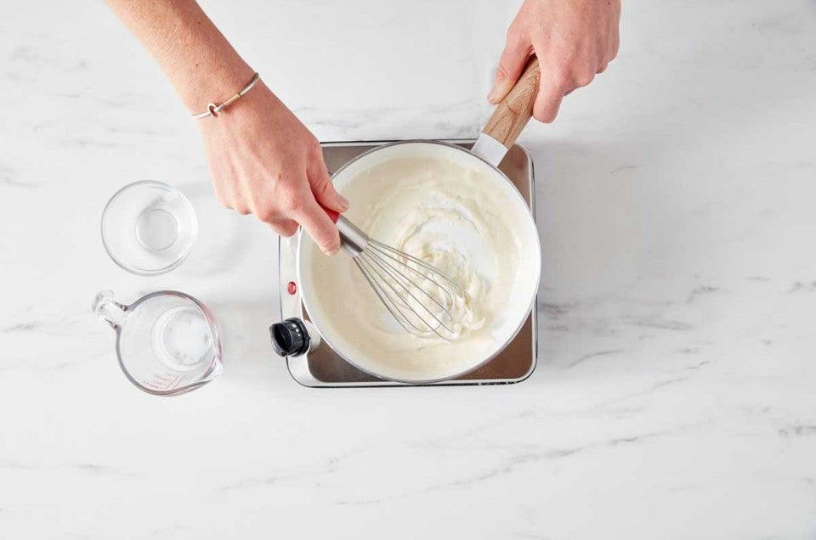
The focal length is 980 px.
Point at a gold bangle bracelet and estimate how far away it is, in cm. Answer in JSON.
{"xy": [229, 102], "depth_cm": 69.6}
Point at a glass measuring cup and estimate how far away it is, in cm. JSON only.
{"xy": [164, 341], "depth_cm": 87.5}
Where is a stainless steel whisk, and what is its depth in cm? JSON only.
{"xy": [404, 284], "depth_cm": 82.9}
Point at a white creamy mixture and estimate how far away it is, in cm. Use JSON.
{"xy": [434, 237], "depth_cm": 83.1}
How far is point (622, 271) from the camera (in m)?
0.867
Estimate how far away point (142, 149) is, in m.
0.884
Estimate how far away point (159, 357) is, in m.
0.874
